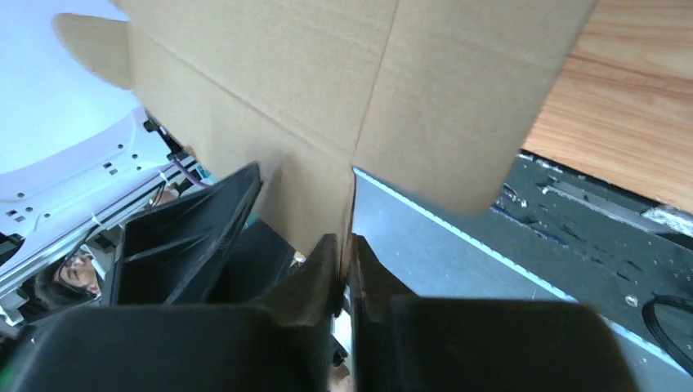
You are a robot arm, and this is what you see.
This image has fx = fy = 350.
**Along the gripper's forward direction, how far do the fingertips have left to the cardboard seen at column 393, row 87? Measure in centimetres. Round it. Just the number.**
3

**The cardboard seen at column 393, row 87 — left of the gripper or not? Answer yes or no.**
no

